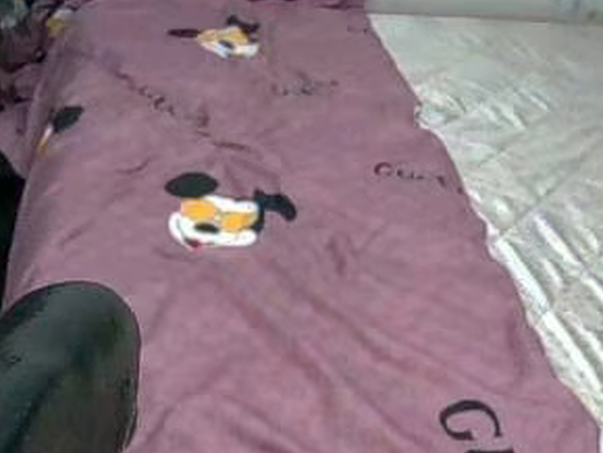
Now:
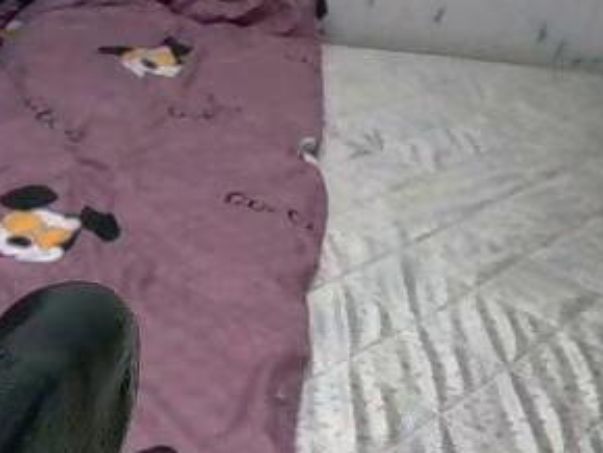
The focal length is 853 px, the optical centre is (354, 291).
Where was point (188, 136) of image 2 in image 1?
[304, 112]
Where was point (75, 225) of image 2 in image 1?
[252, 208]
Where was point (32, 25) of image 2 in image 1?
[85, 13]
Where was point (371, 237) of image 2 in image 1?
[506, 196]
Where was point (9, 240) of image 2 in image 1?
[196, 227]
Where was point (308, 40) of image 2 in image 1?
[358, 10]
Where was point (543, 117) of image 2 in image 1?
[589, 70]
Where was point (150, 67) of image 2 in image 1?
[229, 47]
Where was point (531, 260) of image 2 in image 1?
out of view
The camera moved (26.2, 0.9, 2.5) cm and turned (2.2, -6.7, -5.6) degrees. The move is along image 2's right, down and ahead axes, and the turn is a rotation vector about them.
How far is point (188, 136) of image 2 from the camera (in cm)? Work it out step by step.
In image 1: (304, 112)
Lens distortion: small
Corrected for the turn = (304, 112) rotated by (-2.2, 6.7, 5.6) degrees = (420, 147)
Disparity in x = 420 - 188 = 232 px
Pixels from centre = 420 - 354 = 66 px
Depth = (focal length * move right - pixels from centre * move ahead) / disparity = (853 * 26.2 - 66 * 2.5) / 232 = (22348.6 - 165) / 232 = 22183.6 / 232 = 95.6 cm
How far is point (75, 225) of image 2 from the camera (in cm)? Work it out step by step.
In image 1: (252, 208)
Lens distortion: small
Corrected for the turn = (252, 208) rotated by (-2.2, 6.7, 5.6) degrees = (359, 237)
Disparity in x = 359 - 75 = 284 px
Pixels from centre = 359 - 354 = 5 px
Depth = (focal length * move right - pixels from centre * move ahead) / disparity = (853 * 26.2 - 5 * 2.5) / 284 = (22348.6 - 12.5) / 284 = 22336.1 / 284 = 78.6 cm
